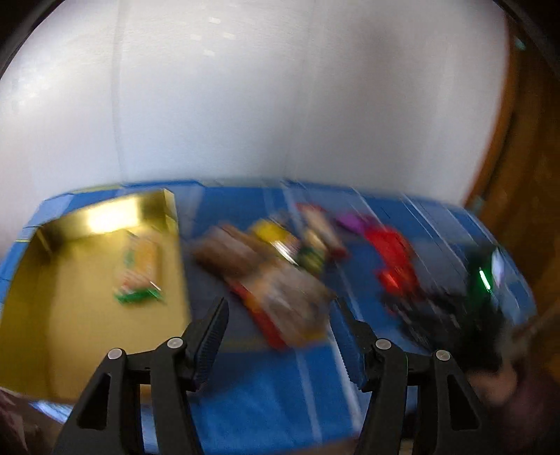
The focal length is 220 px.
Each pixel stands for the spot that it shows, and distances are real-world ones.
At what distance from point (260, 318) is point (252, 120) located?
1.204 ft

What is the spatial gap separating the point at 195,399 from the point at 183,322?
8.4 cm

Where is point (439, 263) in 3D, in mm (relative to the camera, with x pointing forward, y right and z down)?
(336, 317, 37)

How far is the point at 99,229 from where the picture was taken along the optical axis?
0.864 feet

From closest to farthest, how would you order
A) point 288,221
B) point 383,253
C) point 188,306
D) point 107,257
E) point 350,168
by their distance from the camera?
point 188,306, point 107,257, point 383,253, point 288,221, point 350,168

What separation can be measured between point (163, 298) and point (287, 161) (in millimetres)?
376

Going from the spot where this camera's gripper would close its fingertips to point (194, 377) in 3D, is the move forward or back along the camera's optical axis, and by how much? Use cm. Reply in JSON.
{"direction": "back", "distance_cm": 7.1}

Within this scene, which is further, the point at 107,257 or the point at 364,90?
the point at 364,90

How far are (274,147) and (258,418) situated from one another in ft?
1.510

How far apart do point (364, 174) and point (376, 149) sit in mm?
76

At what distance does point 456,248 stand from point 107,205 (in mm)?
706

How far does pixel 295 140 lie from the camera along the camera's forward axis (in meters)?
0.426

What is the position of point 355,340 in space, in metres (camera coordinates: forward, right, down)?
(0.074, 0.030, 0.038)

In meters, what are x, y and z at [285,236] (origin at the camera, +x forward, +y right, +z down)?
(0.279, 0.009, -0.010)

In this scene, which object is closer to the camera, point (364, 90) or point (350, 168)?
point (364, 90)

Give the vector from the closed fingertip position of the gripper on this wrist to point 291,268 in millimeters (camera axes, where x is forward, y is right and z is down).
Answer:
(106, 15, -8)

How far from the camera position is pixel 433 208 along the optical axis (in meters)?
0.513

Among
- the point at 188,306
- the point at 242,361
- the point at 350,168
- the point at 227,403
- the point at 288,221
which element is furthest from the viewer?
the point at 350,168

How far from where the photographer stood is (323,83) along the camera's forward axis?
34.2 cm

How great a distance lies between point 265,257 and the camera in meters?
0.258

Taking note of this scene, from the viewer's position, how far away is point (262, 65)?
301 mm

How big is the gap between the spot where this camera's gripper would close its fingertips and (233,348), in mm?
101

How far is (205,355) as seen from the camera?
0.071 m

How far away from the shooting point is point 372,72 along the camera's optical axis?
1.063 feet

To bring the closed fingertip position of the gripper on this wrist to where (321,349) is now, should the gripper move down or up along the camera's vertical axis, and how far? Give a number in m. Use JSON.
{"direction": "down", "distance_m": 0.075}

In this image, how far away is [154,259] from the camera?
233 mm

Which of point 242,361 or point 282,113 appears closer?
point 242,361
